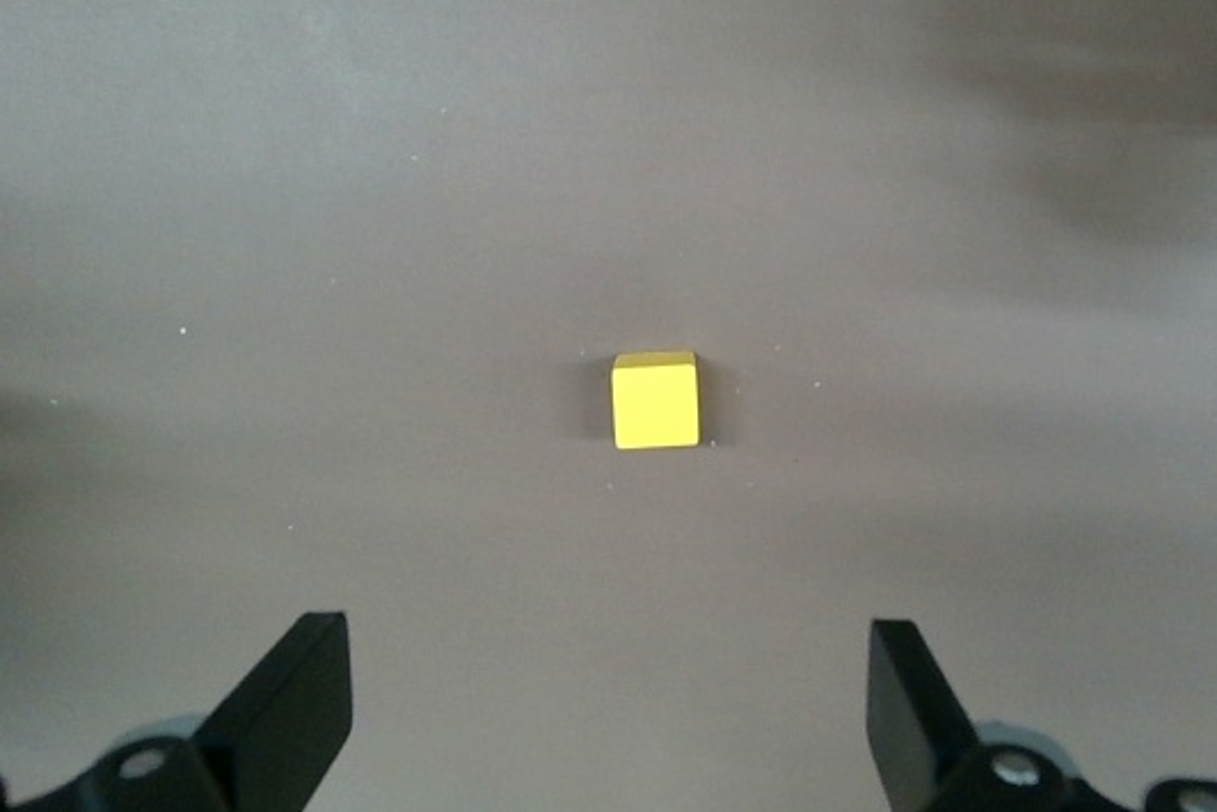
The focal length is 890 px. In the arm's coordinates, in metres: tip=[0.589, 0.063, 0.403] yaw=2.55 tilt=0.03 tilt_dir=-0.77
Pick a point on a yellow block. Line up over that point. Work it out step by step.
Yellow block: pixel (653, 385)
Spot straight below the gripper: (671, 341)
Gap right in the image ~ -0.010 m
Gap up in the image ~ -0.019 m
Image right, in the arm's axes = (cos(yaw), sin(yaw)) = (cos(2.55), sin(2.55)) = (-0.830, 0.558)
Image up, in the arm's axes = (-sin(yaw), cos(yaw)) = (-0.558, -0.830)
Move = gap right * image right + gap up * image up = -0.010 * (-0.830, 0.558) + (-0.019) * (-0.558, -0.830) = (0.019, 0.010) m
Target = tip + move = (0.589, 0.063) + (0.019, 0.010) = (0.608, 0.073) m
Length of the move = sqrt(0.019**2 + 0.010**2) = 0.021 m
Already lined up (within 0.02 m)? 0.021 >= 0.02, so no
